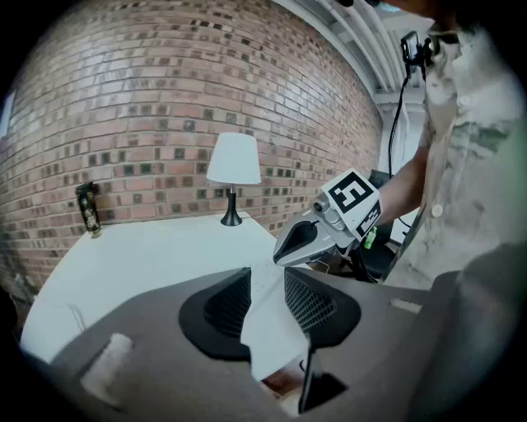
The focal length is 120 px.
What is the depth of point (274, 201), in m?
0.760
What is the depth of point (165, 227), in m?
0.408
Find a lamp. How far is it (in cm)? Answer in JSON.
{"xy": [232, 173], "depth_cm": 40.0}
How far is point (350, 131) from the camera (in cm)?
95.0
